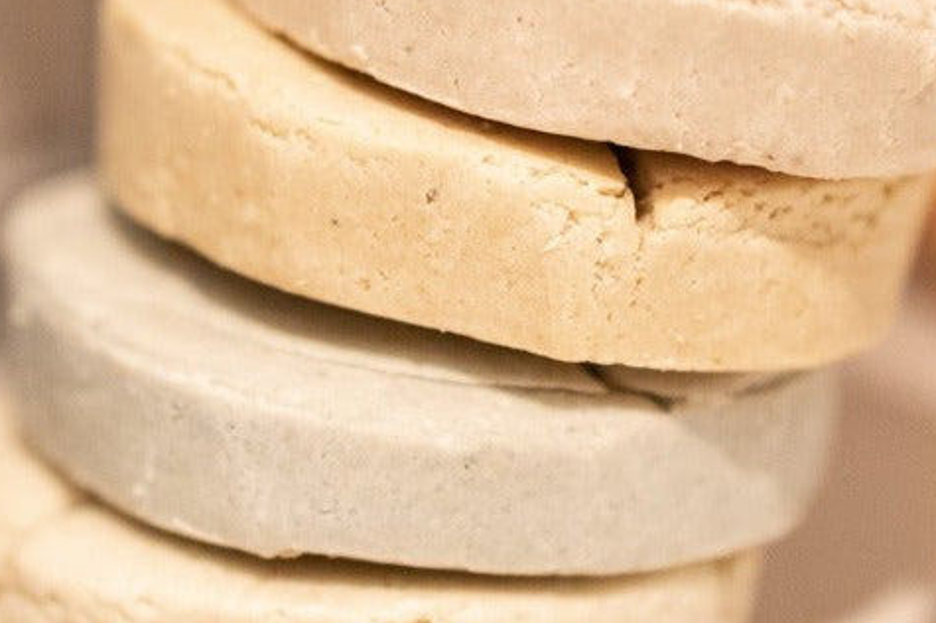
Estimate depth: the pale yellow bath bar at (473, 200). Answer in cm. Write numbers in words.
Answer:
Thirty centimetres
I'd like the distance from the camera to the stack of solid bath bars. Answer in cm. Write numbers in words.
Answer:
Thirty centimetres
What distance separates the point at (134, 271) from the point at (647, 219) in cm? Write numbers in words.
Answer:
Five centimetres
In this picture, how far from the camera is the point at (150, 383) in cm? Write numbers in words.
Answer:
Thirty-one centimetres
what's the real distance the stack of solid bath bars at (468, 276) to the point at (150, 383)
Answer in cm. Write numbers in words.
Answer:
Three centimetres
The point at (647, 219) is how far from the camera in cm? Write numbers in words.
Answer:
Thirty centimetres
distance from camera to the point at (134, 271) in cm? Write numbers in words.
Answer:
Thirty-three centimetres
